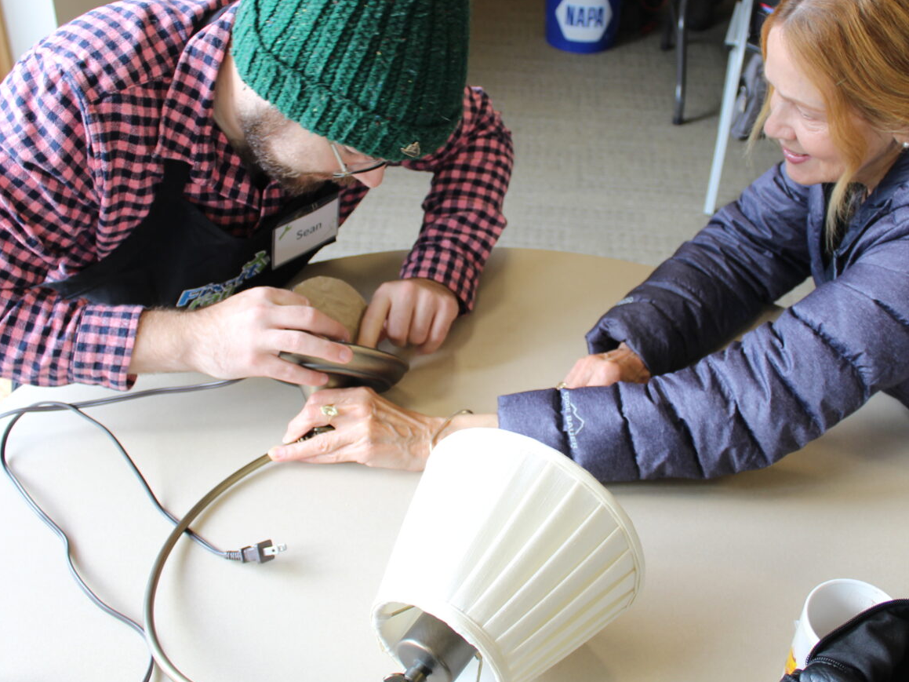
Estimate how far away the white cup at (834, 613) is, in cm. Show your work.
Opposite edges: (784, 672), (885, 593)
Actual size ≈ 11.0 cm
Apparent size = √((885 − 784)² + (672 − 593)²) = 128 px
Focal length ≈ 900 px
Depth = focal length × actual size ÷ apparent size = 900 × 11.0 ÷ 128 = 77.3 cm
